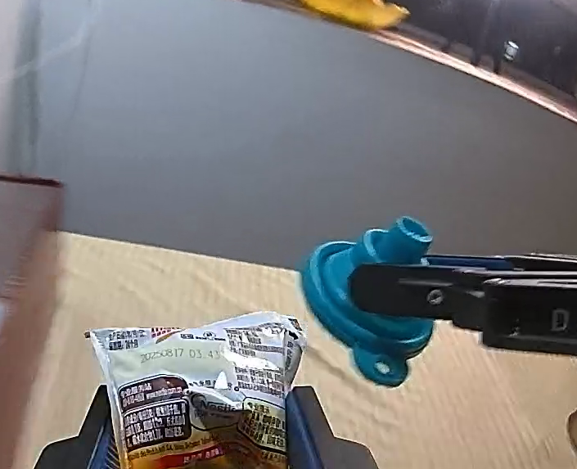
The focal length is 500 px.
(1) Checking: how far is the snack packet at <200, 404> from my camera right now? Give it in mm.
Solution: Around 103 mm
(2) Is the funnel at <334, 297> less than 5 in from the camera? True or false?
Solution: False
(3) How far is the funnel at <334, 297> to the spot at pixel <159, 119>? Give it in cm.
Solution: Around 58.8 cm
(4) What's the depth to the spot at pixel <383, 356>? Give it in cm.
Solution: Around 19.2 cm
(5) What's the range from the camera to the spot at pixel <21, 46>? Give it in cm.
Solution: Around 58.8 cm
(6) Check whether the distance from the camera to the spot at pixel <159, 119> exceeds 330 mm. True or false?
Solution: True
